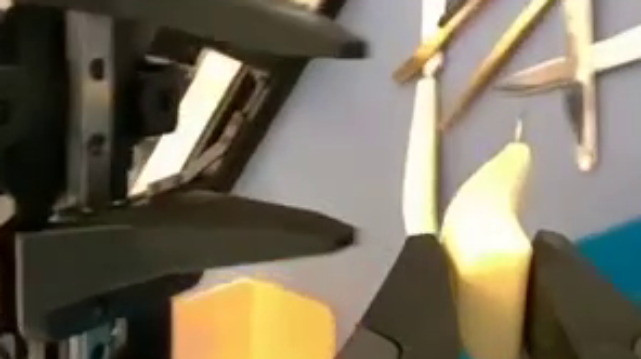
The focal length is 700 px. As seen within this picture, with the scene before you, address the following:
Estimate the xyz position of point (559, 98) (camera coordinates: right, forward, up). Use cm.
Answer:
(13.3, 37.9, 4.5)

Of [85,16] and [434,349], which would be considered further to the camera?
[85,16]

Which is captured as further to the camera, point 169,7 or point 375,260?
point 375,260

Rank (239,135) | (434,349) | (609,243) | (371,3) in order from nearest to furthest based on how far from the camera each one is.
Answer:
1. (434,349)
2. (609,243)
3. (371,3)
4. (239,135)

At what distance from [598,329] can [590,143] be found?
309 millimetres

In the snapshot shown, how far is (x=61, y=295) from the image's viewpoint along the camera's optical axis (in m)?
0.185

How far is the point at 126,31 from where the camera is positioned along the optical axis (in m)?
0.190

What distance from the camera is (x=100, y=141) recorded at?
196mm

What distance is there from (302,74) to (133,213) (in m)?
0.456

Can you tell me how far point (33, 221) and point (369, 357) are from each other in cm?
14.5

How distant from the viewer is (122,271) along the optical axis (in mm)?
185

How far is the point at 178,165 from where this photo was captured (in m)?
0.704

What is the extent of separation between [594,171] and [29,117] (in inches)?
10.52

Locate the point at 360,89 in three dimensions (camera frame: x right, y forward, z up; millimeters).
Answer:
(32, 546, 70)

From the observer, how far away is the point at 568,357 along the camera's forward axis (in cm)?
7.0

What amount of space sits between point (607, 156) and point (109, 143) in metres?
0.250

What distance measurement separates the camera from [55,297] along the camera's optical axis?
18.5 centimetres

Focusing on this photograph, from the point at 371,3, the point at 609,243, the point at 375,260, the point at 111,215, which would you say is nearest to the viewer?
the point at 111,215

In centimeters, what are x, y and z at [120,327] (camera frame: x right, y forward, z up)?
(-5.5, 20.7, -4.1)

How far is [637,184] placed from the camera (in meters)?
0.325

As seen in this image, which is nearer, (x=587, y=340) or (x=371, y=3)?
(x=587, y=340)

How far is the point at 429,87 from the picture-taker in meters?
0.466
